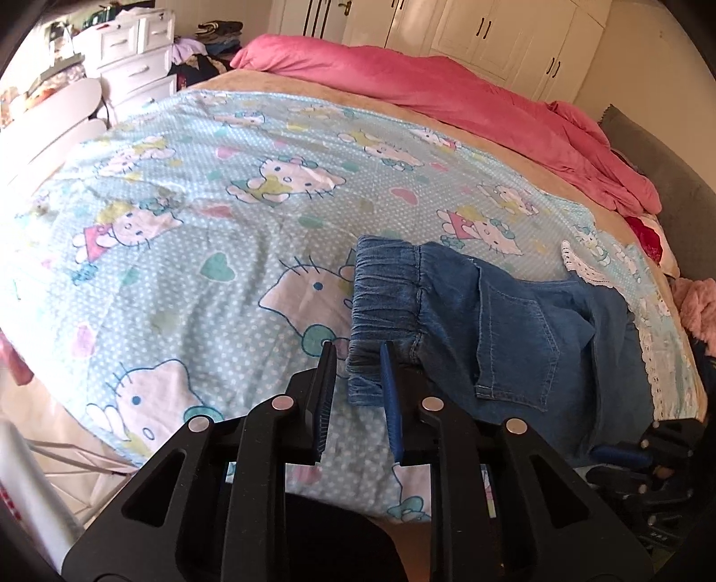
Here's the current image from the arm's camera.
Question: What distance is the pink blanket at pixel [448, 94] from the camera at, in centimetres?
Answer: 58.8 cm, roughly.

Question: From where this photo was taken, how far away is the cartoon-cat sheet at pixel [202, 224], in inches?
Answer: Roughly 8.3 in.

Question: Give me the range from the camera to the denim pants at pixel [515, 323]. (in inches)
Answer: Approximately 7.9 in.

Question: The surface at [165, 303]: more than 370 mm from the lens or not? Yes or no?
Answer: no

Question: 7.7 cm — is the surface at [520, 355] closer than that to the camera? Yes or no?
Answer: no

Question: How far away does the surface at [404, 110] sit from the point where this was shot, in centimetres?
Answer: 58.1 cm or so.

